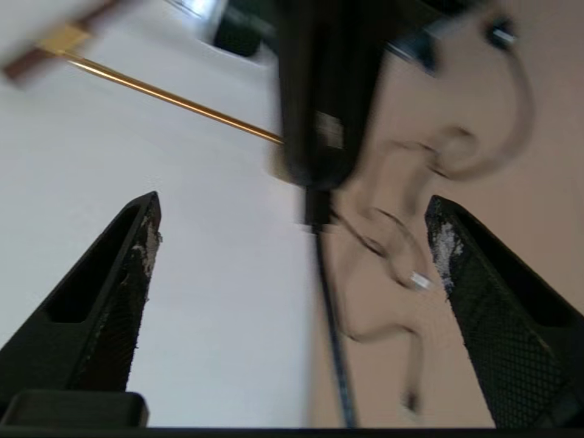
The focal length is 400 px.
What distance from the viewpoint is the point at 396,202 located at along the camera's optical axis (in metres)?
0.573

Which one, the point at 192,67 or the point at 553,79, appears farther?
the point at 192,67

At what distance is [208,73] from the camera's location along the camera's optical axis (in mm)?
695

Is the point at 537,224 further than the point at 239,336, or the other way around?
the point at 239,336

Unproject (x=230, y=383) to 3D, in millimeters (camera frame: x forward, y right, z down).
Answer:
(527, -84, 222)

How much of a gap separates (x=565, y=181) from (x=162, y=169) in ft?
1.617

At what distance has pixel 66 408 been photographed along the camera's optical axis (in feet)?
0.189

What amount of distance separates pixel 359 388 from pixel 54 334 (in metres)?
0.536

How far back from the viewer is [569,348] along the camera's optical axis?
7.8 cm

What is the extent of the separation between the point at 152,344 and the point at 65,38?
15.74 inches

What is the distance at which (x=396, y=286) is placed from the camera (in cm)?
54.1

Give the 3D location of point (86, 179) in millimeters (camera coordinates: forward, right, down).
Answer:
(508, -274, -53)

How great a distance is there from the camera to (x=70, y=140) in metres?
0.514

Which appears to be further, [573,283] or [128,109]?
[128,109]

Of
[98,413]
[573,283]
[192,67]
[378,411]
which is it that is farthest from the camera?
[192,67]

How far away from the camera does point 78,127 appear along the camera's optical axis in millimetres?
528

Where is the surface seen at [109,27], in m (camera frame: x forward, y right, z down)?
(0.603, -0.288, -0.302)

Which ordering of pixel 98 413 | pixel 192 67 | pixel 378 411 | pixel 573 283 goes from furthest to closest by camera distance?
pixel 192 67, pixel 378 411, pixel 573 283, pixel 98 413

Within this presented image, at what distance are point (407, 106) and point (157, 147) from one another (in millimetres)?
378

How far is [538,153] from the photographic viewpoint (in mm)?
436

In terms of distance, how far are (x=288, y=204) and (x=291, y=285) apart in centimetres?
14.3

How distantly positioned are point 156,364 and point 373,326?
29.2 centimetres

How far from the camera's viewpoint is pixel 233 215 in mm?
624
